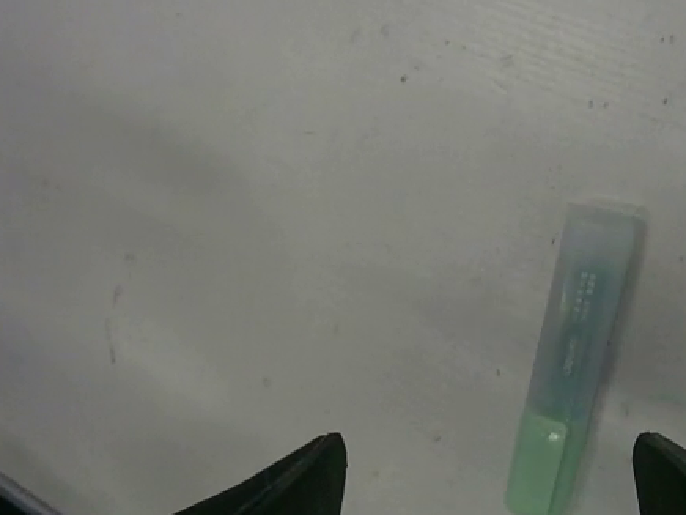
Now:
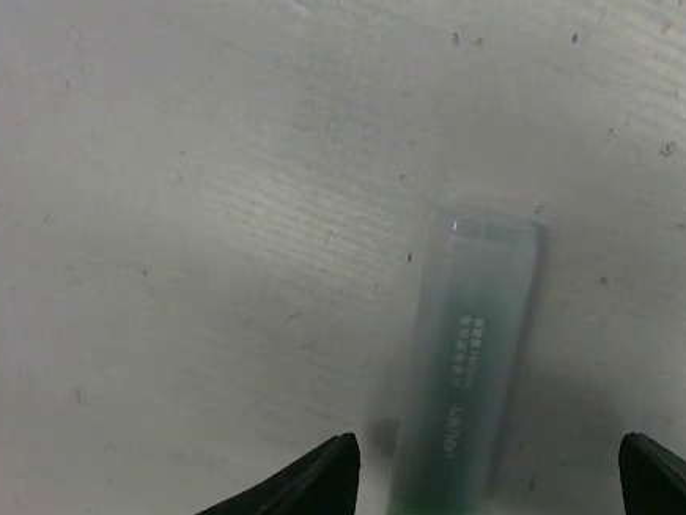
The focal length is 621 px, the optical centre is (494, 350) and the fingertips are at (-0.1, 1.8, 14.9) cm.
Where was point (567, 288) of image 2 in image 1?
[657, 263]
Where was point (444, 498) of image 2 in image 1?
[562, 405]
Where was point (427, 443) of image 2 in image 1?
[550, 364]
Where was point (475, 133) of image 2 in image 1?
[600, 160]
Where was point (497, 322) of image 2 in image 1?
[606, 281]
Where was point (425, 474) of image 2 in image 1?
[548, 387]
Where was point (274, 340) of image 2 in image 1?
[459, 296]
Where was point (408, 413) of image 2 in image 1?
[540, 342]
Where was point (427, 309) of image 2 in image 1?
[559, 272]
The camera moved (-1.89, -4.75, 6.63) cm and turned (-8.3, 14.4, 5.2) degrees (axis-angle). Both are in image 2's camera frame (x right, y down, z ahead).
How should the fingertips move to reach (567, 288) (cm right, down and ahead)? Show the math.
Same point in image 1: (657, 263)
Lens distortion: small
Corrected for the turn = (657, 263) rotated by (8.3, -14.4, -5.2) degrees = (487, 165)
Shift in y = 165 - 288 = -123 px
Pixels from centre = 165 - 350 = -185 px
Depth = (focal length * move down - pixels from centre * move ahead) / shift = (621 * (-4.75) - (-185) * 6.63) / (-123) = (-2949.75 - (-1226.55)) / (-123) = -1723.2 / (-123) = 14.0 cm
Right of the camera = (x - centre x) * depth / focal length = (567 - 494) * 14.0 / 621 = 1.6 cm
Down from the camera = (y - centre y) * depth / focal length = (288 - 350) * 14.0 / 621 = -1.4 cm
Offset = (right, down, depth) - fingertips = (1.6, -1.4, 14.0) - (-0.1, 1.8, 14.9) = (1.7, -3.2, -0.9) cm
Would closing now pinch that exact spot? no
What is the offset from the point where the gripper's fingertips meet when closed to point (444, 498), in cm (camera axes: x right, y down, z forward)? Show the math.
Same point in image 1: (562, 405)
Lens distortion: small
Corrected for the turn = (562, 405) rotated by (8.3, -14.4, -5.2) degrees = (406, 315)
Shift in y = 315 - 498 = -183 px
Pixels from centre = 315 - 350 = -35 px
Depth = (focal length * move down - pixels from centre * move ahead) / shift = (621 * (-4.75) - (-35) * 6.63) / (-183) = (-2949.75 - (-232.05)) / (-183) = -2717.7 / (-183) = 14.9 cm
Right of the camera = (x - centre x) * depth / focal length = (444 - 494) * 14.9 / 621 = -1.2 cm
Down from the camera = (y - centre y) * depth / focal length = (498 - 350) * 14.9 / 621 = 3.6 cm
Offset = (right, down, depth) - fingertips = (-1.2, 3.6, 14.9) - (-0.1, 1.8, 14.9) = (-1.1, 1.8, 0.0) cm
Would closing now pinch that exact spot? maybe
